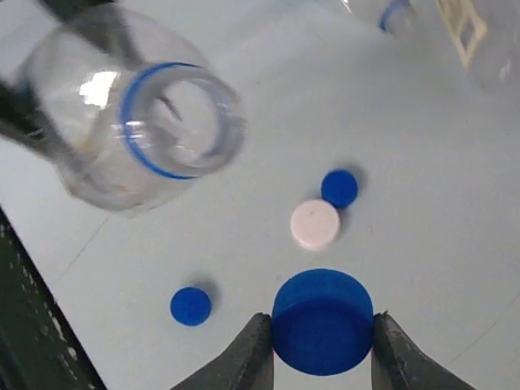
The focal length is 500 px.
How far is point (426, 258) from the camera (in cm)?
40.0
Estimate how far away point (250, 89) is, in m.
0.43
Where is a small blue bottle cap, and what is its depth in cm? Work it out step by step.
Position in the image: (340, 185)
Edge pixels: (324, 177), (355, 198)
Apparent span = sqrt((355 - 324)^2 + (198 - 177)^2) = 37 px
Real span: about 3.0 cm
Distance from the camera = focal length * real span / apparent span = 500 * 3.0 / 37 = 40.5 cm
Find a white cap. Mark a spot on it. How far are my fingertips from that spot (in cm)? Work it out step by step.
Where the fingertips would meet: at (322, 322), depth: about 14.9 cm
White cap: at (316, 221), depth: about 39.7 cm
Ahead = object depth - fingertip depth = 39.7 - 14.9 = 24.8 cm
Right of the fingertips: about -0.7 cm
Down from the fingertips: about -5.0 cm
Straight-line distance = sqrt(ahead^2 + right^2 + down^2) = sqrt(24.8^2 + (-0.7)^2 + (-5.0)^2) = 25.3 cm
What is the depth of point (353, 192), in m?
0.40
